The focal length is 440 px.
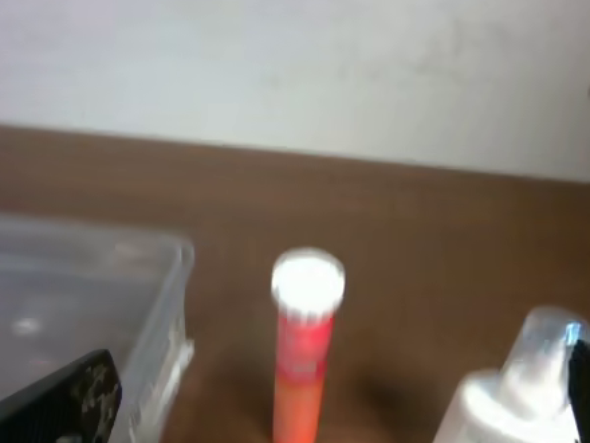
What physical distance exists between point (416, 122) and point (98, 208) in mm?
414

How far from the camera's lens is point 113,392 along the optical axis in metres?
0.09

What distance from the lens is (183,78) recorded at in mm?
591

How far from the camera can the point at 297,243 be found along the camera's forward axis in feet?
1.47

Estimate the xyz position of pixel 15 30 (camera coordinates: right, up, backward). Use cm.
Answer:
(-35.8, 24.6, -57.7)

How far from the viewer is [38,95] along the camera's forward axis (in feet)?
2.05

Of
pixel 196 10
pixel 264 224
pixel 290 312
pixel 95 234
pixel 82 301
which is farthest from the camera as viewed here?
pixel 196 10

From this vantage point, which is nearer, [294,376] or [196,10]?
[294,376]

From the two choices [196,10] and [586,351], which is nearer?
[586,351]

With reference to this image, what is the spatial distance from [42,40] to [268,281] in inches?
17.97

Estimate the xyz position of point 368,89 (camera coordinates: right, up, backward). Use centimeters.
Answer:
(9.9, 17.7, -57.4)

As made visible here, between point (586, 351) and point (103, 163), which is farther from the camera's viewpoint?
point (103, 163)

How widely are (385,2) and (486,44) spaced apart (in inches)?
5.45

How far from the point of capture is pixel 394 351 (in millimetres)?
340

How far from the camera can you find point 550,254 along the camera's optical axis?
1.501ft

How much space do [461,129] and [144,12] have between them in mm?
443

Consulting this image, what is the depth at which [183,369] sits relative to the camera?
0.30m

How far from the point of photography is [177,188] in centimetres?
52.4

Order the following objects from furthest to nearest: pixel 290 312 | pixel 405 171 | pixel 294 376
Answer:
1. pixel 405 171
2. pixel 294 376
3. pixel 290 312

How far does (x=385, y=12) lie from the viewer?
1.707 feet

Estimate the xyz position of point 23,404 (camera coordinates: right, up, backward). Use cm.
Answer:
(-4.2, -2.8, -7.0)

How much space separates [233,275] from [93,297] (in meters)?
0.12

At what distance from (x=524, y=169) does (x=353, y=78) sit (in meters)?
0.29
